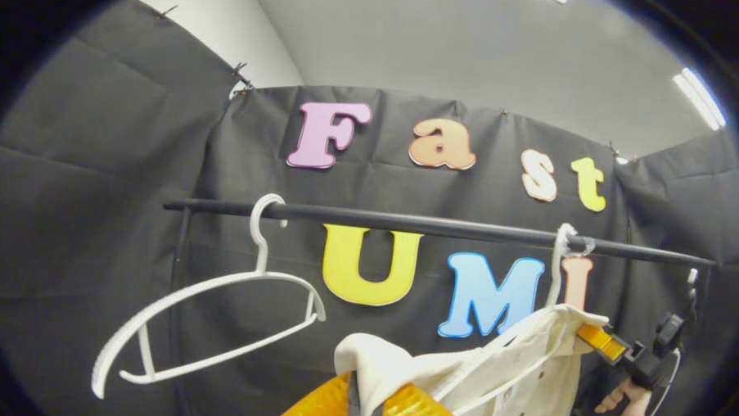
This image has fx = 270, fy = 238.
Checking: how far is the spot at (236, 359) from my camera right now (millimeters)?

629 mm

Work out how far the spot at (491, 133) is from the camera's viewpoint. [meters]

0.913 m

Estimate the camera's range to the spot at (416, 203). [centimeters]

83.3 cm

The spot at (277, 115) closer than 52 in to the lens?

yep

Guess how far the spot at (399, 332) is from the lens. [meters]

0.692 m

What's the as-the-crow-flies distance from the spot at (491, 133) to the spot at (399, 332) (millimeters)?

877 mm

